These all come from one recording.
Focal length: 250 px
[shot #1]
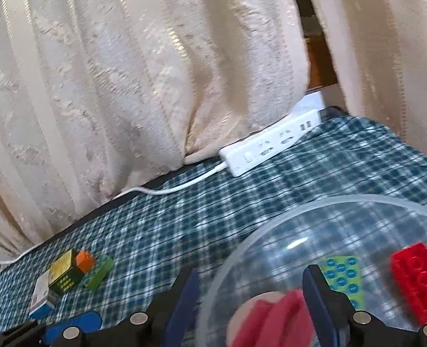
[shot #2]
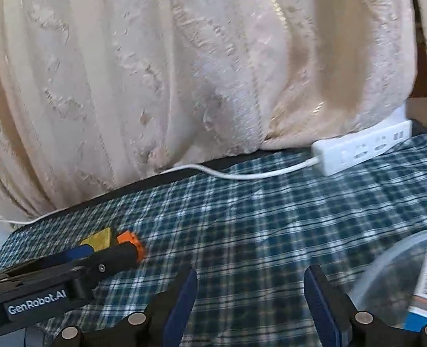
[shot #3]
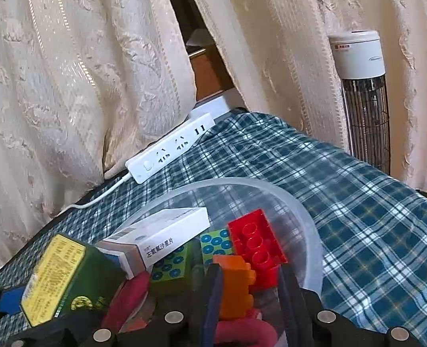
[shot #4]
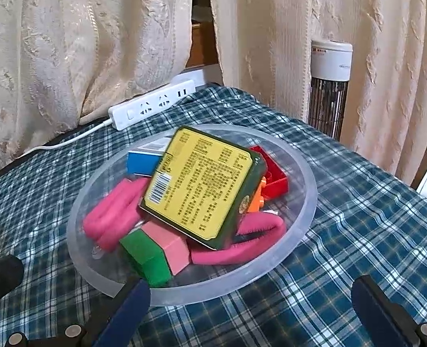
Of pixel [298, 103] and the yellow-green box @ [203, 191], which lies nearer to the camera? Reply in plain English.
For pixel [298, 103] versus the yellow-green box @ [203, 191], closer to the camera is the yellow-green box @ [203, 191].
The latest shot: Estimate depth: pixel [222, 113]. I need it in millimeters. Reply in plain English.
The z-distance from the camera to pixel [222, 113] is 419 mm.
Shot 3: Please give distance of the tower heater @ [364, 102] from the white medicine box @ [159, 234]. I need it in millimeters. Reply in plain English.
The segment joining the tower heater @ [364, 102] and the white medicine box @ [159, 234] has a length of 507 mm.
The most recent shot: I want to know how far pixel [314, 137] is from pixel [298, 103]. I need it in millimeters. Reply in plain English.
Measured in 3D, the distance from pixel [314, 137] to pixel [298, 103] is 263 mm.
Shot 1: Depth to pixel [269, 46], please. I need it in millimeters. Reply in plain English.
The range from the camera to pixel [269, 46] is 300 mm.
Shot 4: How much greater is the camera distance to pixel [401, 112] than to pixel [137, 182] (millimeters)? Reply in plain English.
The depth offset of pixel [401, 112] relative to pixel [137, 182] is 647 mm.
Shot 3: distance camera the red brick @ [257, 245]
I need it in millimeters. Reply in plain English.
From where the picture was taken, the red brick @ [257, 245] is about 176 mm away.
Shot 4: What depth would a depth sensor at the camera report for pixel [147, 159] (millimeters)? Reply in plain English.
Measured from the camera, pixel [147, 159] is 203 mm away.
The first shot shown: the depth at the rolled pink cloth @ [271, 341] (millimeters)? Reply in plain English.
The distance from the camera to the rolled pink cloth @ [271, 341] is 120 mm.
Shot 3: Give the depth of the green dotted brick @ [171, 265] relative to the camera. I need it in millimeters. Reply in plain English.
Along the camera's viewing axis, the green dotted brick @ [171, 265] is 185 mm out.
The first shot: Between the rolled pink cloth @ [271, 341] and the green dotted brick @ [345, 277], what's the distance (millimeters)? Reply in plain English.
Measured point to point, the rolled pink cloth @ [271, 341] and the green dotted brick @ [345, 277] are 76 mm apart.
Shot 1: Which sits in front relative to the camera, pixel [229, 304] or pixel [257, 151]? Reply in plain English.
Between pixel [229, 304] and pixel [257, 151], the one closer to the camera is pixel [229, 304].
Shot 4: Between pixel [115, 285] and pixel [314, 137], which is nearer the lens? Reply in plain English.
Depth-wise, of pixel [314, 137] and pixel [115, 285], the nearer is pixel [115, 285].
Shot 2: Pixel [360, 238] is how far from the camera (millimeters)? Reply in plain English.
The distance from the camera to pixel [360, 238] is 209 mm.
